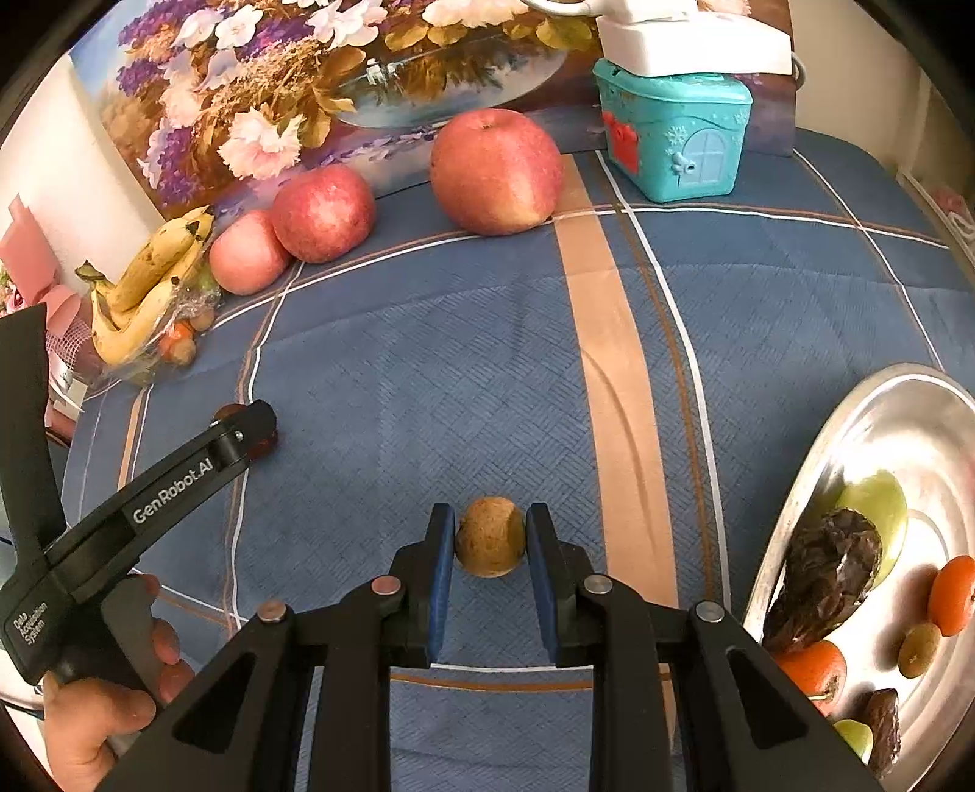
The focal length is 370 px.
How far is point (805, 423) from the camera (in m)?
0.112
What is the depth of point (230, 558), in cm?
16.3
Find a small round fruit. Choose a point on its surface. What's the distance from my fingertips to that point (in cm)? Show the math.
Where the fingertips would meet: at (489, 521), depth ≈ 12.9 cm
Small round fruit: at (489, 546), depth ≈ 10.7 cm
Ahead = object depth - fingertip depth = 10.7 - 12.9 = -2.2 cm
Right of the fingertips ≈ 0.0 cm
Down from the fingertips ≈ 0.2 cm
Distance = √(ahead² + right² + down²) = √((-2.2)² + 0.0² + 0.2²) = 2.2 cm
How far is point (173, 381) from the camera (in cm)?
24.6
